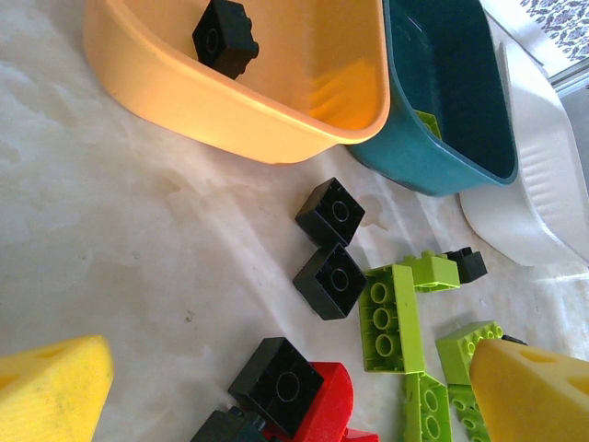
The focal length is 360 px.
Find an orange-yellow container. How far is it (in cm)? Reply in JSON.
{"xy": [311, 94], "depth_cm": 25.9}
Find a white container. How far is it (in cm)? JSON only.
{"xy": [535, 218], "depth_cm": 30.0}
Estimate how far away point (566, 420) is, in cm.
6.4
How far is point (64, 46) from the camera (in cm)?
17.5
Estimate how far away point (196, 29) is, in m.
0.211
